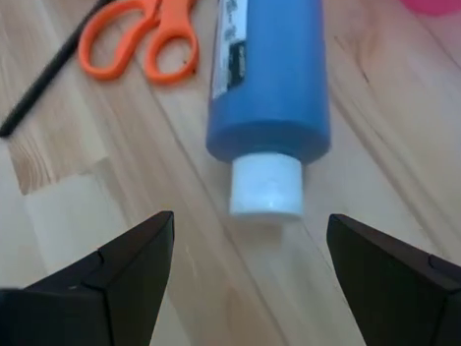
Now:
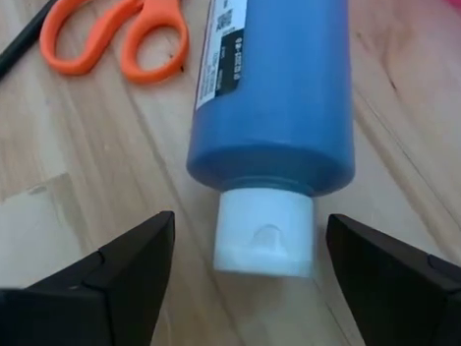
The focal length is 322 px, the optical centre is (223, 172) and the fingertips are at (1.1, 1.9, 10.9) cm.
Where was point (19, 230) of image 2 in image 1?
[73, 203]
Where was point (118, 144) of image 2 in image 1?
[146, 134]
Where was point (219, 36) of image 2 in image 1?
[227, 46]
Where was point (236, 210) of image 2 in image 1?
[245, 171]
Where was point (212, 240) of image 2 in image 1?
[228, 196]
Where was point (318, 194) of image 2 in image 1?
[307, 160]
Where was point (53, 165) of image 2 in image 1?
[96, 151]
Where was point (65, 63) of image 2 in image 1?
[99, 70]
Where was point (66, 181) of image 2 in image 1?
[107, 164]
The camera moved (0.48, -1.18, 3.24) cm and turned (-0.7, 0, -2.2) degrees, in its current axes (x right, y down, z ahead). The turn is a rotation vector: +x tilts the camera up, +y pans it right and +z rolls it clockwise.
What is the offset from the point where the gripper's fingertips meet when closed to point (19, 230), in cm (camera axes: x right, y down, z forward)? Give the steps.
Same point in image 1: (73, 203)
Lens distortion: small
With the camera's turn undone = (73, 203) rotated by (0.7, 0, 2.2) degrees = (72, 193)
Shift in x = 72 - 19 = 53 px
Pixels from centre = 72 - 223 = -151 px
Depth = (focal length * move right - pixels from centre * move ahead) / shift = (322 * 0.48 - (-151) * 3.24) / 53 = (154.56 - (-489.24)) / 53 = 643.8 / 53 = 12.1 cm
Right of the camera = (x - centre x) * depth / focal length = (19 - 223) * 12.1 / 322 = -7.7 cm
Down from the camera = (y - centre y) * depth / focal length = (230 - 172) * 12.1 / 322 = 2.2 cm
Offset = (right, down, depth) - fingertips = (-7.7, 2.2, 12.1) - (1.1, 1.9, 10.9) = (-8.8, 0.3, 1.2) cm
Between the fingers? no
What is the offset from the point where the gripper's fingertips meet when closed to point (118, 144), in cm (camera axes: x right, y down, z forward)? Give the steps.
Same point in image 1: (146, 134)
Lens distortion: small
With the camera's turn undone = (146, 134) rotated by (0.7, 0, 2.2) degrees = (147, 127)
Shift in x = 147 - 118 = 29 px
Pixels from centre = 147 - 223 = -76 px
Depth = (focal length * move right - pixels from centre * move ahead) / shift = (322 * 0.48 - (-76) * 3.24) / 29 = (154.56 - (-246.24)) / 29 = 400.8 / 29 = 13.8 cm
Right of the camera = (x - centre x) * depth / focal length = (118 - 223) * 13.8 / 322 = -4.5 cm
Down from the camera = (y - centre y) * depth / focal length = (144 - 172) * 13.8 / 322 = -1.2 cm
Offset = (right, down, depth) - fingertips = (-4.5, -1.2, 13.8) - (1.1, 1.9, 10.9) = (-5.6, -3.1, 2.9) cm
Between the fingers? no
